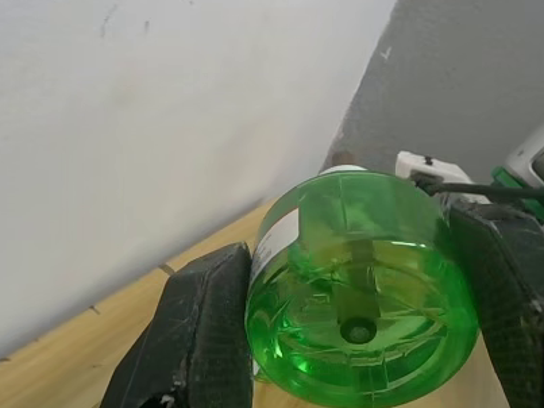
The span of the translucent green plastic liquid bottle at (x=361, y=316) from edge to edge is 0.038 meters.
